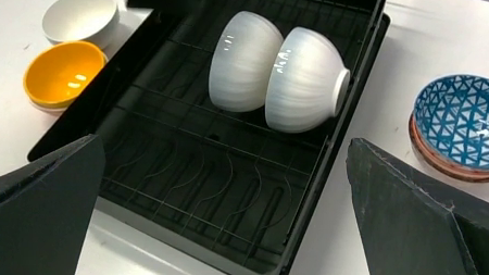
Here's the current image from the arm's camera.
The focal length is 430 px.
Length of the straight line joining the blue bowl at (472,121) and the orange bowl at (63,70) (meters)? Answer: 0.542 meters.
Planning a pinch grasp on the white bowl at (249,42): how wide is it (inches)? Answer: 2.4 inches.
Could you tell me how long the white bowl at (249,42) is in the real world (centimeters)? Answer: 11.0 centimeters.
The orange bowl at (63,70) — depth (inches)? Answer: 24.2 inches.
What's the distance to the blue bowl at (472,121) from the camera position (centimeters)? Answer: 49.5 centimeters.
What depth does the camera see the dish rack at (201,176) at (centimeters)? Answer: 50.7 centimeters.
